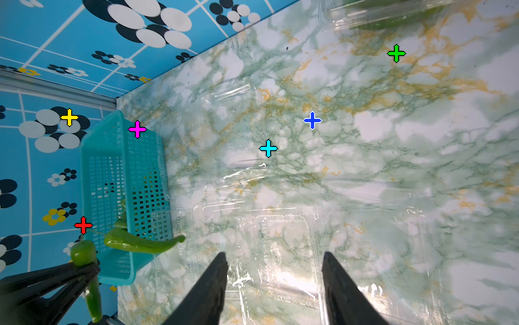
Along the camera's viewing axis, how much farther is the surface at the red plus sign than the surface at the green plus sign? 9.6 inches.
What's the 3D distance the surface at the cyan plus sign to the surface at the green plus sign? 8.6 inches.
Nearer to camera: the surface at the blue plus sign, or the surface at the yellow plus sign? The surface at the blue plus sign.
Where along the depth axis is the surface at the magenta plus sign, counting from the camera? 17.1 inches.
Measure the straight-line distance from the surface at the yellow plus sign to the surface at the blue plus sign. 30.6 inches.
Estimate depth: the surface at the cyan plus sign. 12.7 inches.
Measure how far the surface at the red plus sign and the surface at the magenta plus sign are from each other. 11.6 inches.
